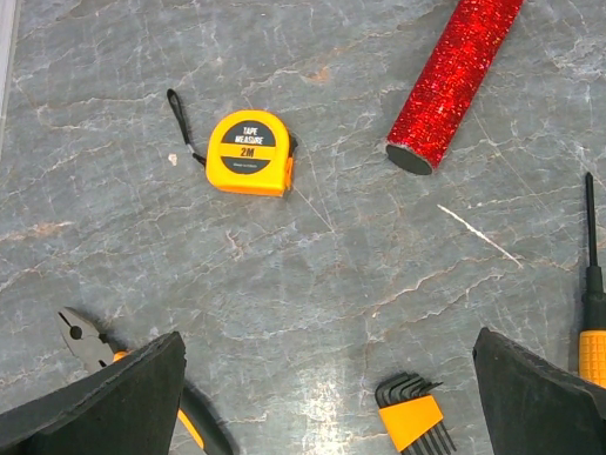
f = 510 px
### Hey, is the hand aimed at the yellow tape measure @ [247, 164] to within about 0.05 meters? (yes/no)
no

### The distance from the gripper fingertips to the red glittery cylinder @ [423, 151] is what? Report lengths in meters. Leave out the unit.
0.207

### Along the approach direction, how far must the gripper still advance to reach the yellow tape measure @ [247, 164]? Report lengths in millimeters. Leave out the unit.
207

